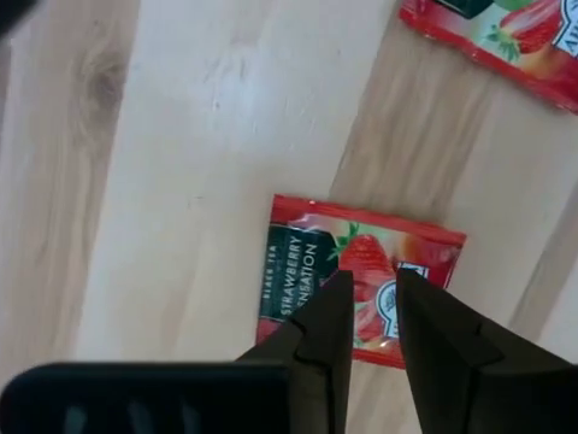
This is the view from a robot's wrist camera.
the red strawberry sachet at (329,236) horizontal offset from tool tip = 1.5 centimeters to the left
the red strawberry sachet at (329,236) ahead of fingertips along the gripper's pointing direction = 5.1 centimeters
